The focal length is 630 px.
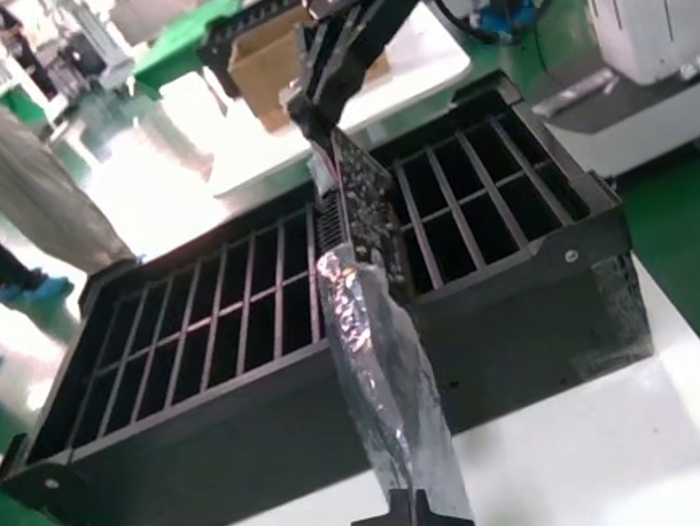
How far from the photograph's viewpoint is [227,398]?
0.514 m

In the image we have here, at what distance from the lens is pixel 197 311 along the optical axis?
2.297ft

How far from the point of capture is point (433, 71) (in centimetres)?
124.2

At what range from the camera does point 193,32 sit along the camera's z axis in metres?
3.103

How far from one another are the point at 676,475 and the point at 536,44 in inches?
104.62

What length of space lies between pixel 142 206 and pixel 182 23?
1065mm

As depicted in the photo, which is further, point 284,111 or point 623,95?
point 623,95

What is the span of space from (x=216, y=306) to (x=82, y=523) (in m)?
0.241

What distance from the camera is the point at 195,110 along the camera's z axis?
16.487 feet

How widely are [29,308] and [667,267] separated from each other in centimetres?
304.5

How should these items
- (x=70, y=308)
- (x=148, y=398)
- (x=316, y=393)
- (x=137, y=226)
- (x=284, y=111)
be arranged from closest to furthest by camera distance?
1. (x=316, y=393)
2. (x=148, y=398)
3. (x=284, y=111)
4. (x=70, y=308)
5. (x=137, y=226)

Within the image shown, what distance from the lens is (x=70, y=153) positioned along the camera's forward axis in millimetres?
5689

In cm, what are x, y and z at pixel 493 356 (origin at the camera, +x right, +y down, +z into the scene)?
(11.8, 7.7, 51.6)

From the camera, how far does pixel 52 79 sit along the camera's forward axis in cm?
704.1

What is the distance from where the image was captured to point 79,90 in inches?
283.85

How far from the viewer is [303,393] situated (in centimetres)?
51.9

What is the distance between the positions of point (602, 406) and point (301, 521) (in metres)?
0.288

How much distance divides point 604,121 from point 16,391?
248.9 cm

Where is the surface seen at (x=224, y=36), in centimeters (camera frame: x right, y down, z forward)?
(-36.2, -65.4, 183.6)

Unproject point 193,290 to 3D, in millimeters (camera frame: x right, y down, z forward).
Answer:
(-180, 32, 735)

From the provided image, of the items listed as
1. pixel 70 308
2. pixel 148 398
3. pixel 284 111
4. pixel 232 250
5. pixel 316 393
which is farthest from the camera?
pixel 70 308

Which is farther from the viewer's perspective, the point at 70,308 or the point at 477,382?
the point at 70,308

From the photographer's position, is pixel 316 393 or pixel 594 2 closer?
pixel 316 393
